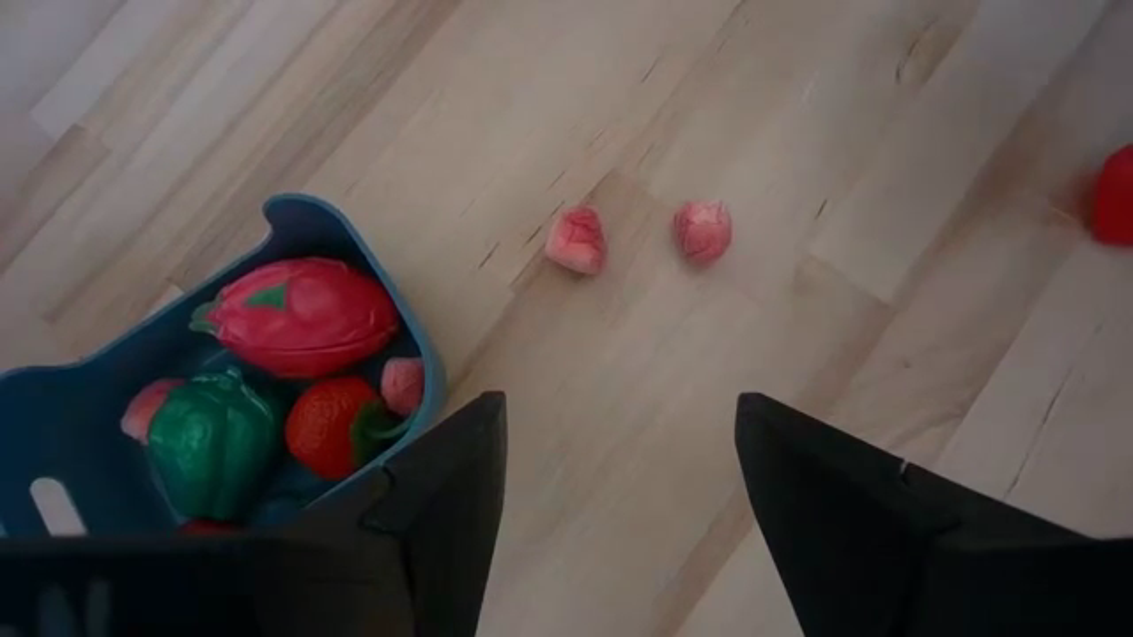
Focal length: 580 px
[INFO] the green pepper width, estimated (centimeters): 4.5
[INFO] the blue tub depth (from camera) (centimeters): 22.3
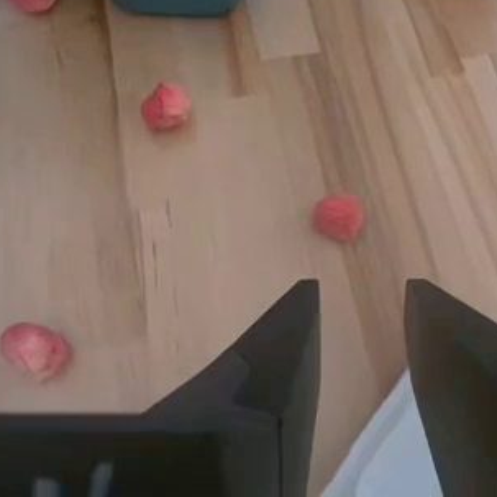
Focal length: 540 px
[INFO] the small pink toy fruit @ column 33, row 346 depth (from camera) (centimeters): 24.6
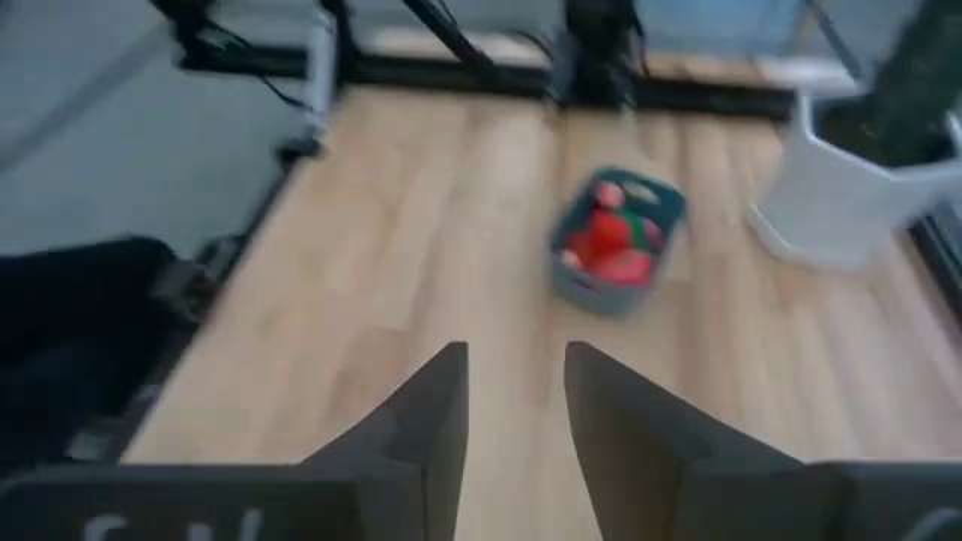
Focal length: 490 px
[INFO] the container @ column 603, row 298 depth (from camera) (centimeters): 44.0
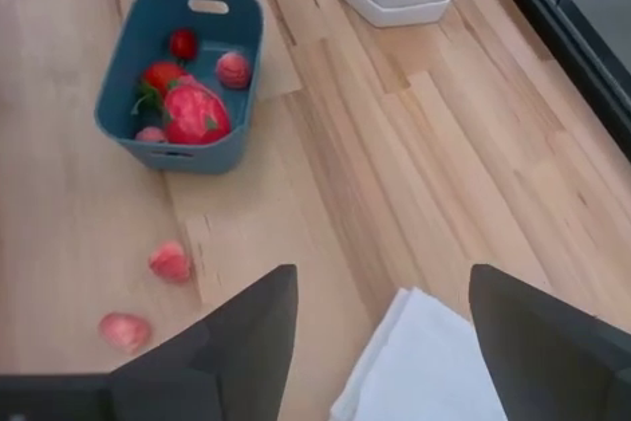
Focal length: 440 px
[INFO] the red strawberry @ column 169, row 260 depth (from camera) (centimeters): 30.4
